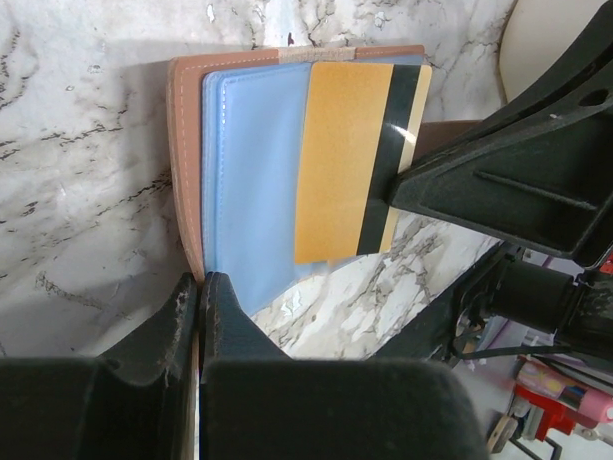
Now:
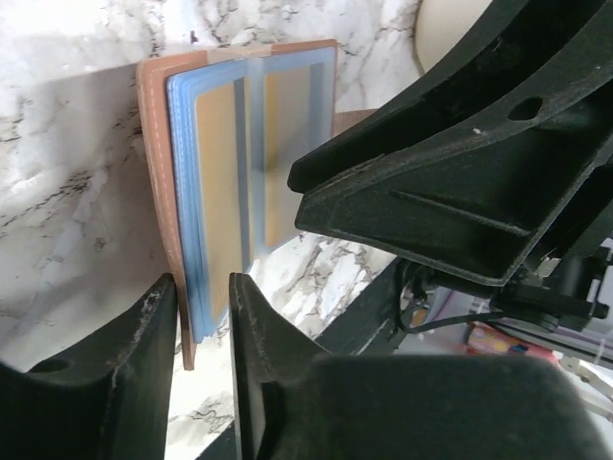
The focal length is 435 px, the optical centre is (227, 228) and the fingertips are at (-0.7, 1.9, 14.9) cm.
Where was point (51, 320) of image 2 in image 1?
[129, 314]
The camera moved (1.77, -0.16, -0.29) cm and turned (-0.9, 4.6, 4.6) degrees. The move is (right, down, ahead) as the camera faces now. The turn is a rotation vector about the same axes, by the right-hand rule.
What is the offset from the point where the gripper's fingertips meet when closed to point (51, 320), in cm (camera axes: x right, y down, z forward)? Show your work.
In image 1: (129, 314)
Lens distortion: small
Corrected for the turn = (129, 314) rotated by (0.9, -4.6, -4.6) degrees = (99, 318)
Shift in x = 99 - 51 = 48 px
Pixels from centre = 99 - 227 = -128 px
Depth = (focal length * move right - pixels from centre * move ahead) / shift = (435 * 1.77 - (-128) * (-0.29)) / 48 = (769.95 - 37.12) / 48 = 732.83 / 48 = 15.3 cm
Right of the camera = (x - centre x) * depth / focal length = (51 - 227) * 15.3 / 435 = -6.2 cm
Down from the camera = (y - centre y) * depth / focal length = (320 - 228) * 15.3 / 435 = 3.2 cm
Offset = (right, down, depth) - fingertips = (-6.2, 3.2, 15.3) - (-0.7, 1.9, 14.9) = (-5.5, 1.3, 0.4) cm
Would the fingertips close on that exact spot? no
